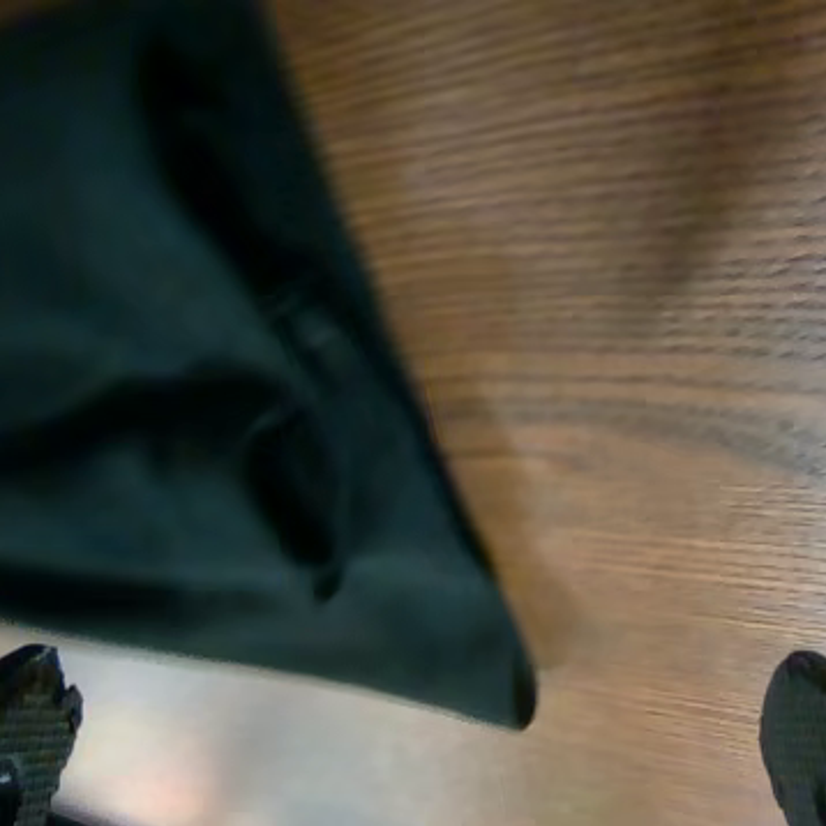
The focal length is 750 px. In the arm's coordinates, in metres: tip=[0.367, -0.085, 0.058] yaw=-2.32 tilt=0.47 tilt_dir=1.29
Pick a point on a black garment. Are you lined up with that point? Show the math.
Black garment: at (47, 393)
Where the gripper would land: (561, 409)
Offset right in the image ~ -0.127 m
Offset up in the image ~ -0.024 m (measured in the arm's xy plane; from this camera angle, the point appears above the landing spot)
Image right, in the arm's axes = (cos(yaw), sin(yaw)) = (cos(-2.32), sin(-2.32)) = (-0.681, -0.732)
Image up, in the arm's axes = (-sin(yaw), cos(yaw)) = (0.732, -0.681)
Move = offset right * image right + offset up * image up = -0.127 * (-0.681, -0.732) + (-0.024) * (0.732, -0.681) = (0.069, 0.109) m
Goal = tip + move = (0.367, -0.085) + (0.069, 0.109) = (0.436, 0.024) m
Distance to move = sqrt(0.069**2 + 0.109**2) = 0.129 m
Lined up (within 0.02 m)? 0.129 >= 0.02, so no
